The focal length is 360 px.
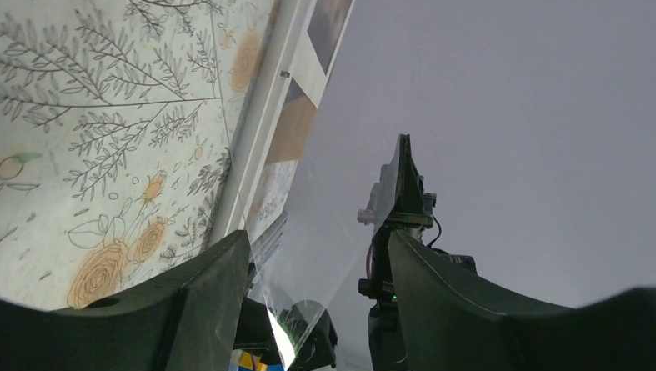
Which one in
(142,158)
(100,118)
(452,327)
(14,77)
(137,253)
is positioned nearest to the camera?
(452,327)

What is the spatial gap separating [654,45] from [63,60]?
830mm

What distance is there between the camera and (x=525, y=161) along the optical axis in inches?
26.75

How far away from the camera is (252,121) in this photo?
29.6 centimetres

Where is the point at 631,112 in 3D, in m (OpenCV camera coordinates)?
(0.540, -0.130, 0.635)

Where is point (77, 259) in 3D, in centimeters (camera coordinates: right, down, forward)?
(-11.4, 3.4, 16.0)

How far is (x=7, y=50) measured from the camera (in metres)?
0.10

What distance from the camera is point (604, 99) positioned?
63.7cm

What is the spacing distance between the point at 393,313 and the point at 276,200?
257mm

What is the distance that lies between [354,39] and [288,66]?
0.43m

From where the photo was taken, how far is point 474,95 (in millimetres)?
664

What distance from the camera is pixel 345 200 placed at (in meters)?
0.74

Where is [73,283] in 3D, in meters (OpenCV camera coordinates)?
(-0.118, 0.045, 0.163)

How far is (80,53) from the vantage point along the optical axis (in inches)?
4.88

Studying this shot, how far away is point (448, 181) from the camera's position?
0.71m

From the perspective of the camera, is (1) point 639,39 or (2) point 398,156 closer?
(2) point 398,156

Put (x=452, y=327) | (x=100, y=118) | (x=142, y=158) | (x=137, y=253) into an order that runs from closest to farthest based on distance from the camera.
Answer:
(x=452, y=327)
(x=100, y=118)
(x=142, y=158)
(x=137, y=253)

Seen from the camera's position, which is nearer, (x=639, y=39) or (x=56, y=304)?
(x=56, y=304)

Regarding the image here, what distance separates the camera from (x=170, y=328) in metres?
0.07

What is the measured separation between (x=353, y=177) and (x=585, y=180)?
1.438 ft

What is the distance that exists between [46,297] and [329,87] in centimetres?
60.7

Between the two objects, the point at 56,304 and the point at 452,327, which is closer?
the point at 452,327

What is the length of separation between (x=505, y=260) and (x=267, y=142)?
62.1 centimetres
